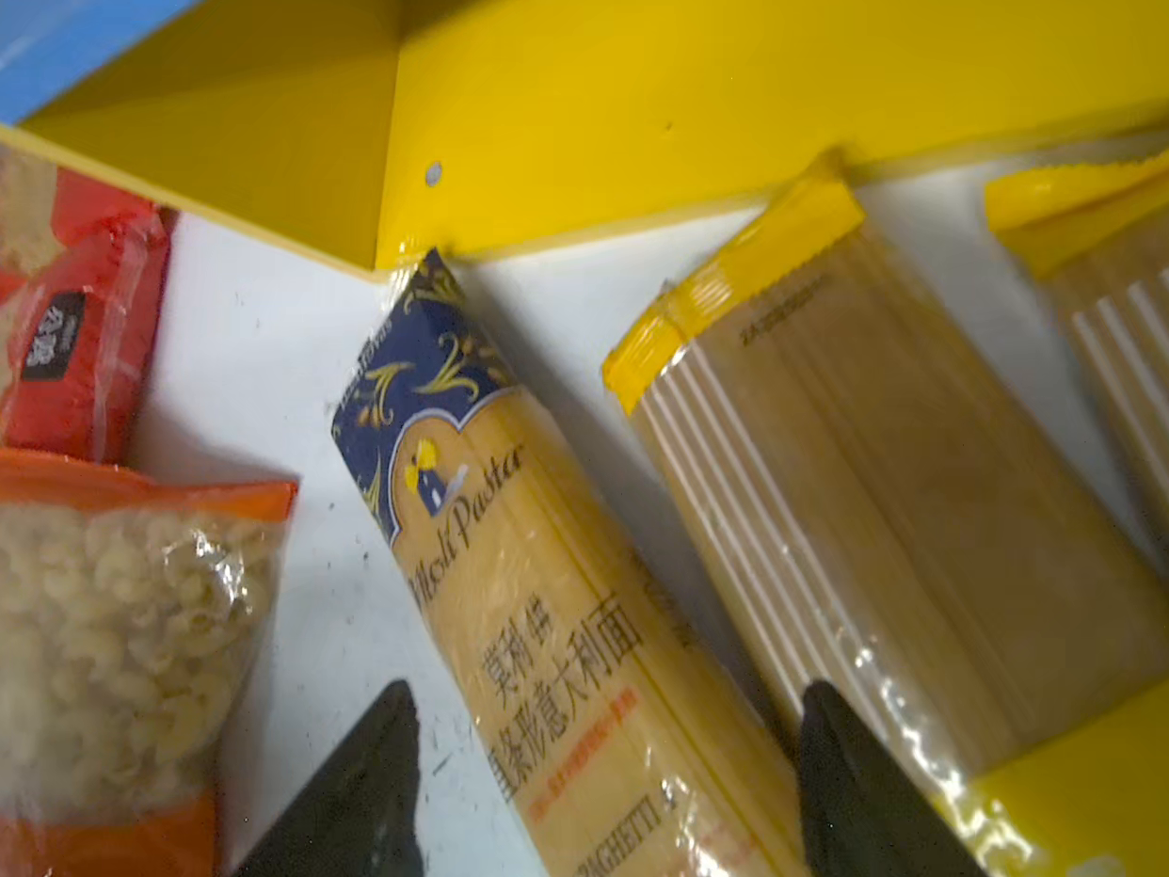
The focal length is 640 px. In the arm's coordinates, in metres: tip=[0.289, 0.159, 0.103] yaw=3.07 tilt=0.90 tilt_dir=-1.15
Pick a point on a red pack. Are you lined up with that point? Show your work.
Red pack: pixel (45, 385)
Where the gripper would land, going straight down: (757, 651)
Offset right in the picture ≈ -0.375 m
Offset up in the picture ≈ 0.103 m
Picture right, in the arm's axes = (cos(yaw), sin(yaw)) = (cos(3.07), sin(3.07)) = (-0.997, 0.072)
Picture up, in the arm's axes = (-sin(yaw), cos(yaw)) = (-0.072, -0.997)
Move = offset right × picture right + offset up × picture up = -0.375 × (-0.997, 0.072) + 0.103 × (-0.072, -0.997) = (0.366, -0.130) m
Goal = tip + move = (0.289, 0.159) + (0.366, -0.130) = (0.655, 0.029) m
Distance to move = √(0.366² + (-0.130)²) = 0.388 m
Lined up (within 0.02 m)? 0.388 ≥ 0.02, so no
